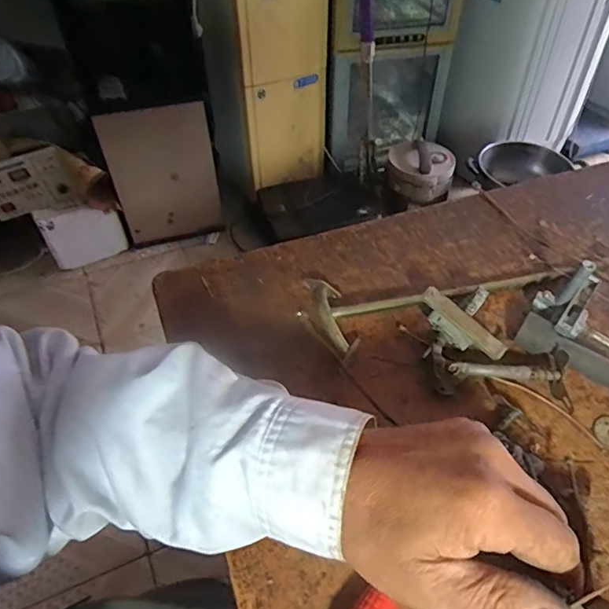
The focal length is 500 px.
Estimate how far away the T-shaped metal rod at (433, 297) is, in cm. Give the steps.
Edge pixels: (303, 281), (565, 272)
True size ≈ 23.4 cm
Size in the image = √((565 - 303)² + (281 - 272)²) = 262 px
Depth = focal length × true size / size in the image = 500 × 23.4 / 262 = 44.7 cm
